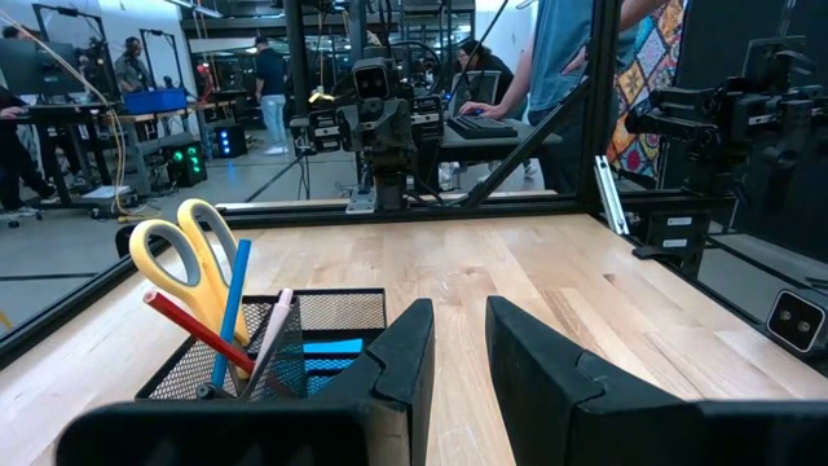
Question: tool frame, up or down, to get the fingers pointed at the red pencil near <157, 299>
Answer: down

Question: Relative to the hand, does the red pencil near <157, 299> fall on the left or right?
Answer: left

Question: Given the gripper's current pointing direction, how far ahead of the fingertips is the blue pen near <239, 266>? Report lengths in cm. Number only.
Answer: 13.7

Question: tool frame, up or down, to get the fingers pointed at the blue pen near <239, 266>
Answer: down

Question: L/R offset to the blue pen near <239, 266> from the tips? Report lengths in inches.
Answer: left 4.7

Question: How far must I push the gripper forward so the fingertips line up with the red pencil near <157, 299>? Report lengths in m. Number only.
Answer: 0.076

